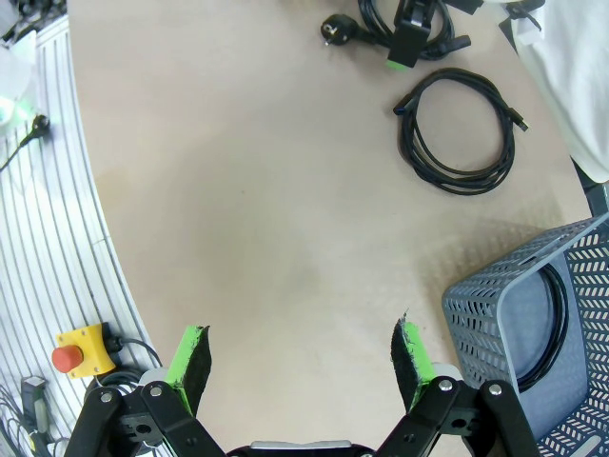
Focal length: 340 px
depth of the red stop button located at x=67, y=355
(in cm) Approximately 37.0 cm.
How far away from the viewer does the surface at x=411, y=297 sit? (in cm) It's roughly 35.6 cm from the lens.
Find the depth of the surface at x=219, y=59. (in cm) Looks like 36.4 cm.
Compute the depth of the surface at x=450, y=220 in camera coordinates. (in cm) Roughly 36.5 cm.
